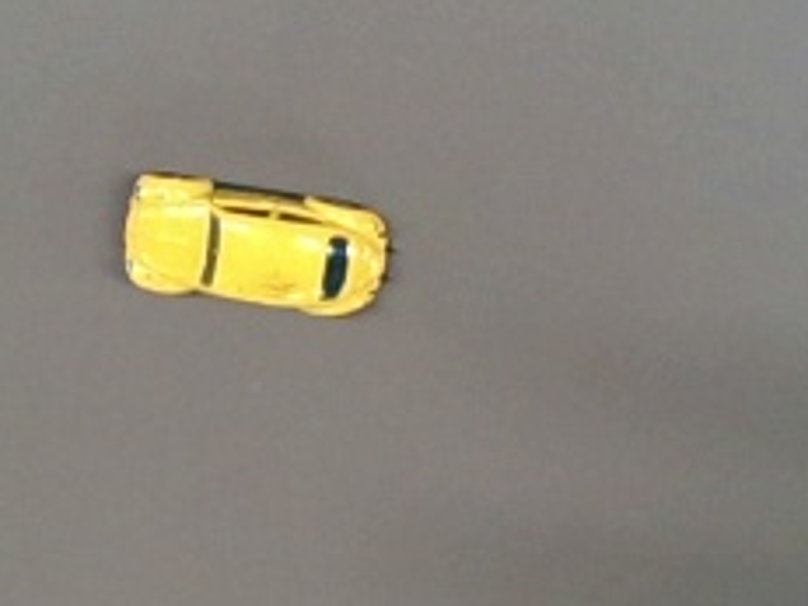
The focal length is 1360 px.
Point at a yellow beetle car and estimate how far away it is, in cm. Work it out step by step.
Location: (201, 239)
Edges: (125, 228), (385, 263)
Size in pixels = sqrt((385 - 125)^2 + (263 - 228)^2) = 262 px
Real size ≈ 10.6 cm
Depth = focal length * real size / size in pixels = 1360 * 10.6 / 262 = 55.0 cm
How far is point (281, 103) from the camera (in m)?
0.556
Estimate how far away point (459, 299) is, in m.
0.573
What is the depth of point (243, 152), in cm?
56.2
